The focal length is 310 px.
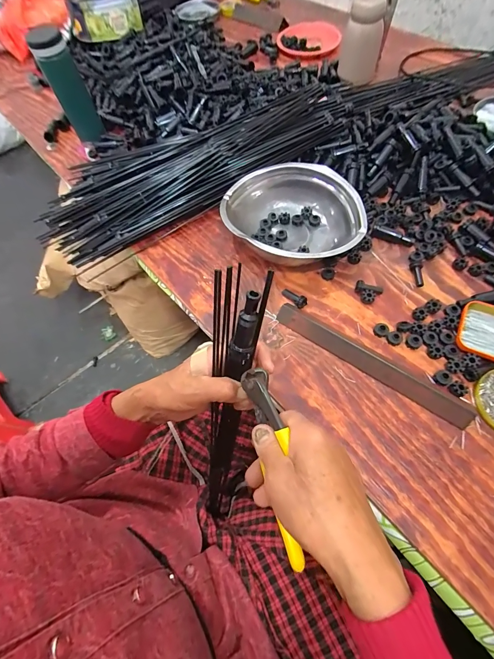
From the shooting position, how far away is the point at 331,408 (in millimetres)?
395

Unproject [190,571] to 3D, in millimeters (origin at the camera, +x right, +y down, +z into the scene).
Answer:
(-65, 276, 359)

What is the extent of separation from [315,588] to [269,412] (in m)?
0.297

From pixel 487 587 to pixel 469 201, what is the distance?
535mm

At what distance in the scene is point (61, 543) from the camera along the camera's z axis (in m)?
0.228

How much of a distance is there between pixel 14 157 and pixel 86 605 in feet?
9.153

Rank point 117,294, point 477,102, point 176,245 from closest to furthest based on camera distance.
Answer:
point 176,245
point 477,102
point 117,294

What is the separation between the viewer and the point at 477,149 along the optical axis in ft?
1.709

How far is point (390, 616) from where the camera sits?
0.162m

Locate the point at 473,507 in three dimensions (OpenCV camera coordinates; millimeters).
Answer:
(242, 191, 337)

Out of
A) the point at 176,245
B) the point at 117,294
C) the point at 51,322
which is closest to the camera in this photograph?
the point at 176,245

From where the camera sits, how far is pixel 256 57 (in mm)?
836

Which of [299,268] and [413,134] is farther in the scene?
[413,134]

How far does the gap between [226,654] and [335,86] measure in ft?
3.331

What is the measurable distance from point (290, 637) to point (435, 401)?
0.337 meters

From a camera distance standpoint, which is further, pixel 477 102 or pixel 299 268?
pixel 477 102

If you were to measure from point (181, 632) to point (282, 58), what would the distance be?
111.2 centimetres

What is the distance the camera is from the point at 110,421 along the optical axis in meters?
0.333

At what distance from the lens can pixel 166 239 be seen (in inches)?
21.67

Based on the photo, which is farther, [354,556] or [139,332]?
[139,332]

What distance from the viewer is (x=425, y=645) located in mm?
157

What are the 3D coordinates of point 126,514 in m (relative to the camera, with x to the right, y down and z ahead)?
(-0.151, 0.232, 0.394)

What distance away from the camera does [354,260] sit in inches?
19.42
